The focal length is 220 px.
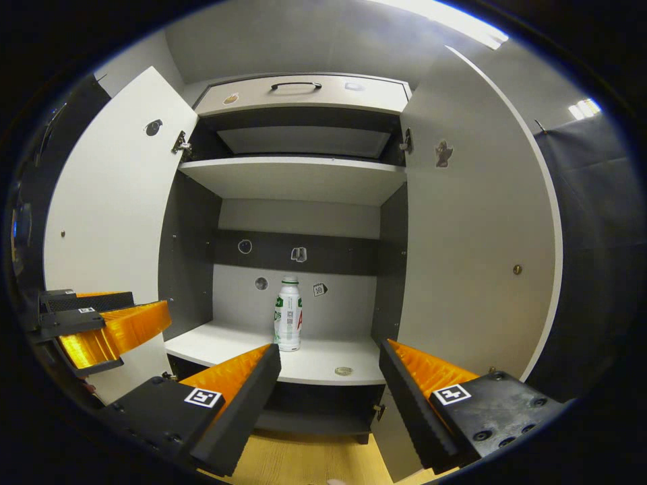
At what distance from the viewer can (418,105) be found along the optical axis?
0.276 metres

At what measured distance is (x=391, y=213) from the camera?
1.640 ft

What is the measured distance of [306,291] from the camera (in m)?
0.600

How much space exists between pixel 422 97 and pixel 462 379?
411 millimetres

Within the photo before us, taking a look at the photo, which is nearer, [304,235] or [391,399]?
[391,399]

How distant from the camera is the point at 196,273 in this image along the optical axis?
50.5cm

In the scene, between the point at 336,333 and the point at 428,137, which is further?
the point at 336,333

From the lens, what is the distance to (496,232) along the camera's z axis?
14.4 cm

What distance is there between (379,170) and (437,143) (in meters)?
0.156

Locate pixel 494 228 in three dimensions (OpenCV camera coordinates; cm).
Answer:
(15.3, -1.5, 14.7)

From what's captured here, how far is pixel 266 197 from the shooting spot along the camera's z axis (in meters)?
0.617

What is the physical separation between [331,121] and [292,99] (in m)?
0.115

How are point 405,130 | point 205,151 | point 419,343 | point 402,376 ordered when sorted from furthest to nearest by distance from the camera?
1. point 205,151
2. point 405,130
3. point 419,343
4. point 402,376

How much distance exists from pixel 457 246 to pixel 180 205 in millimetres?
536

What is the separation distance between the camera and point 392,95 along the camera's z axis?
367 millimetres

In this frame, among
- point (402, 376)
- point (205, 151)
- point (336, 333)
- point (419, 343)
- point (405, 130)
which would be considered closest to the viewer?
point (402, 376)

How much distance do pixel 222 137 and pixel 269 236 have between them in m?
0.378

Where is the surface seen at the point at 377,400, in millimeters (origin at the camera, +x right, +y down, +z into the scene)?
(123, 407, 348)

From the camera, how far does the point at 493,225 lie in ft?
0.485

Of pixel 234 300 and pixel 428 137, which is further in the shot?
pixel 234 300

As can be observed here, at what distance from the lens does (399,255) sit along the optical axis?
421mm

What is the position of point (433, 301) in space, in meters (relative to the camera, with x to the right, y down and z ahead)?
(0.146, 0.088, 0.247)

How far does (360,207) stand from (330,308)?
0.353 m
